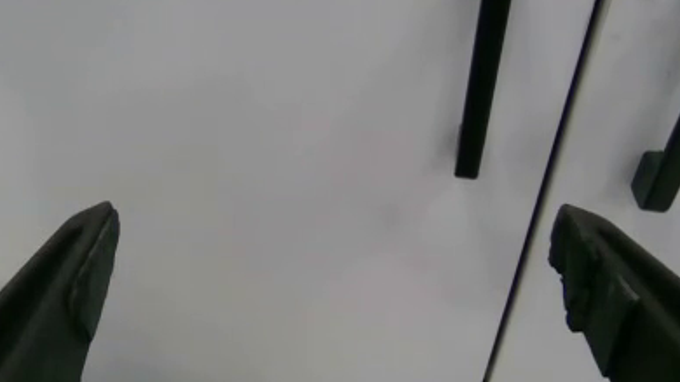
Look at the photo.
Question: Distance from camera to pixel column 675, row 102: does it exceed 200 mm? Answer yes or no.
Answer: Yes.

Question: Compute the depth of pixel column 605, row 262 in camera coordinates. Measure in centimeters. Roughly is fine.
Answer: It's about 11 cm away.

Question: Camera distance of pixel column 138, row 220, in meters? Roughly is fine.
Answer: Close to 0.36 m.

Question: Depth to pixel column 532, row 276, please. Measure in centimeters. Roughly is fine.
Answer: About 31 cm.

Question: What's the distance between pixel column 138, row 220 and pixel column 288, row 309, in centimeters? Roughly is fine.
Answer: ~11 cm

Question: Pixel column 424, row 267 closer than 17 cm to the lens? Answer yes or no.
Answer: No.

